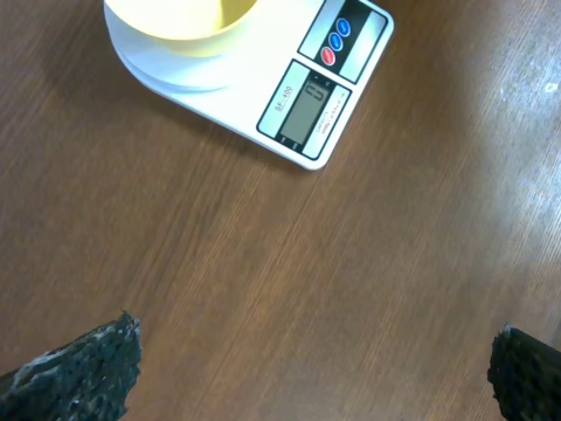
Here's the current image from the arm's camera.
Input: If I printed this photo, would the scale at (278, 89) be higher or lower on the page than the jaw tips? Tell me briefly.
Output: The scale at (278, 89) is higher in the photo.
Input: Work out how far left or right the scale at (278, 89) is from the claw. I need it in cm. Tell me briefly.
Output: 3.5cm left, more or less.
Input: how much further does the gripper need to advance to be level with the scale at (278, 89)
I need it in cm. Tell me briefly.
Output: About 24.7cm.
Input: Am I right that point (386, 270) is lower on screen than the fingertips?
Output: No.
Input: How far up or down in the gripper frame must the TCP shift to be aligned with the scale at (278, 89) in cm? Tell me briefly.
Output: Target offset 2.6cm up.
